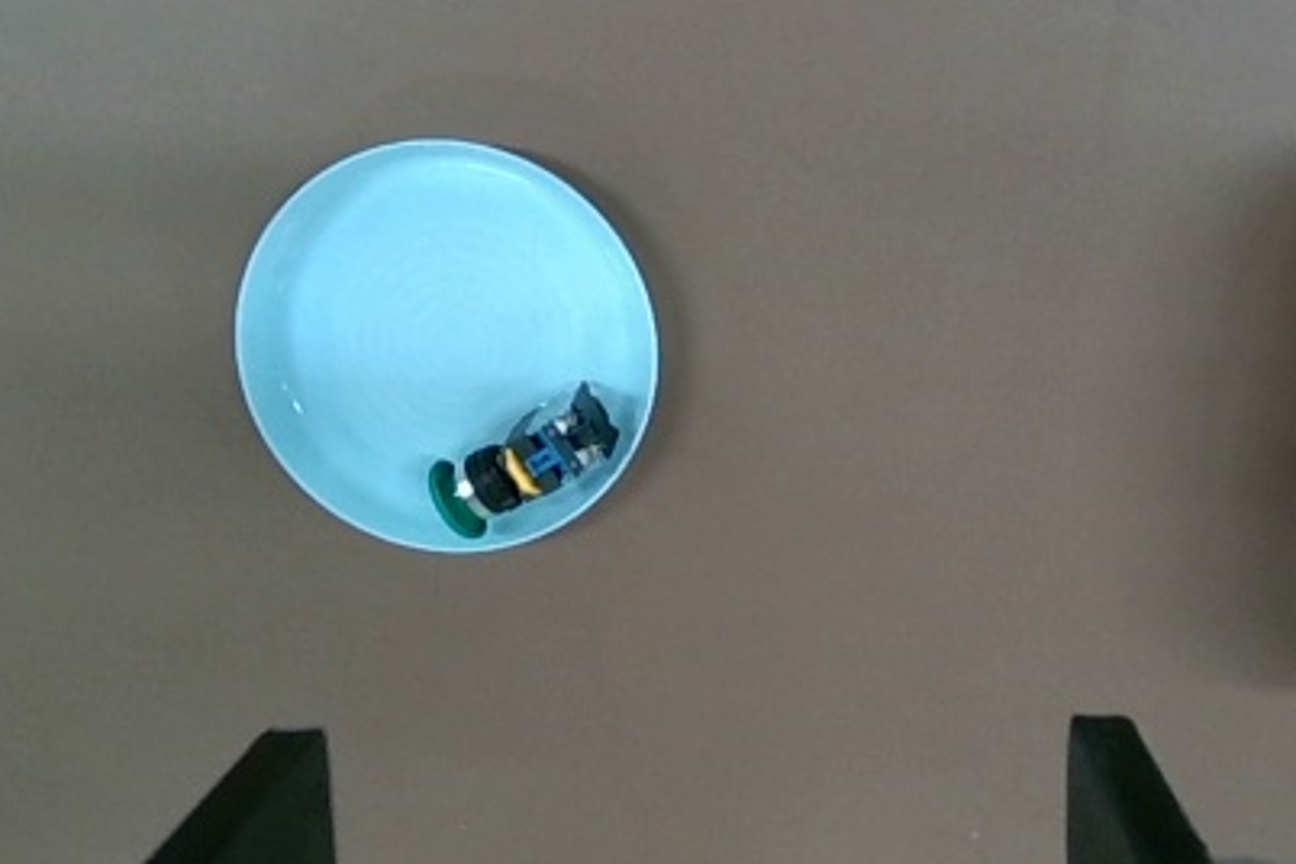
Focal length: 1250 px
Does the light blue plate at (436, 285) measure more than 8 centimetres in width? Yes or no?
yes
Identify the direction, left or right, in which the light blue plate at (436, 285) must move to be horizontally centred in the picture.
right
